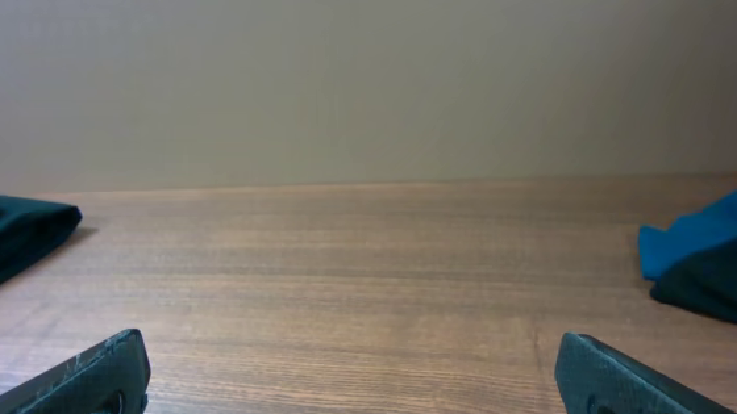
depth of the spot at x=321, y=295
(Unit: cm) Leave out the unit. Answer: 41.1
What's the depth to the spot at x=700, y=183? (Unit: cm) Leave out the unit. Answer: 54.3
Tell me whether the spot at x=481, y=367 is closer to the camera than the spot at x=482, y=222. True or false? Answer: true
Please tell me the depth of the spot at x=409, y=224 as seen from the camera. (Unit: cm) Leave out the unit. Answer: 51.7
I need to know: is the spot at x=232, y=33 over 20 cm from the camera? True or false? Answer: true
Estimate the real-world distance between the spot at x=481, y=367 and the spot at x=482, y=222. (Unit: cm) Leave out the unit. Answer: 21.8
